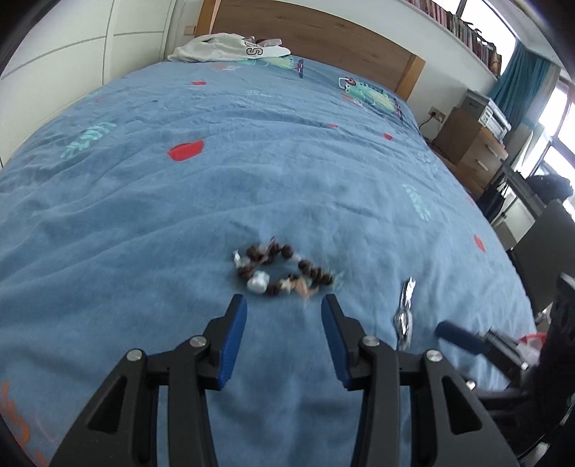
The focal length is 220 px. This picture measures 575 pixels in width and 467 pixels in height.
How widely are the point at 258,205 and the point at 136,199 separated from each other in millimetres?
107

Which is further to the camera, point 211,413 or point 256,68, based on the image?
point 256,68

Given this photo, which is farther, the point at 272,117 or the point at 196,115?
the point at 272,117

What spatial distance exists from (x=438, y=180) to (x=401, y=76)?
4.007ft

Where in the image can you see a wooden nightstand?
[471,147]

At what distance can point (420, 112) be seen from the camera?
4.184 ft

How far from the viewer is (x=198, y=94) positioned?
1.177ft

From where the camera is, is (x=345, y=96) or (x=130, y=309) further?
(x=345, y=96)

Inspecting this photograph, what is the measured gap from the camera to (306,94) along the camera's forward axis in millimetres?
568

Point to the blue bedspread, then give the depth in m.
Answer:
(251,172), 0.215 m

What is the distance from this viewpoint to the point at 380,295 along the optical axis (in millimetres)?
169

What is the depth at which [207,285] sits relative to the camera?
0.137 m

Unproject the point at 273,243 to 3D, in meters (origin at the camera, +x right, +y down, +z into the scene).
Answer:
(-0.009, 0.001, 0.165)

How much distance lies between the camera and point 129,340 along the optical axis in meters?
0.097

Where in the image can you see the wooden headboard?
[323,32]

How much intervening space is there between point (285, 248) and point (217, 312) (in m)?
0.067

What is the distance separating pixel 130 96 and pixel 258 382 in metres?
0.550

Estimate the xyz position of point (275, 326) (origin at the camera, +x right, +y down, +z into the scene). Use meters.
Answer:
(-0.006, 0.053, 0.133)

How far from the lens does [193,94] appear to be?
0.356m

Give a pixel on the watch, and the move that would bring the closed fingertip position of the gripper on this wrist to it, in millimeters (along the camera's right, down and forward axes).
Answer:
(404,316), offset (103, 30, 32)

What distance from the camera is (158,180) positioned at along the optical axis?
0.172 meters
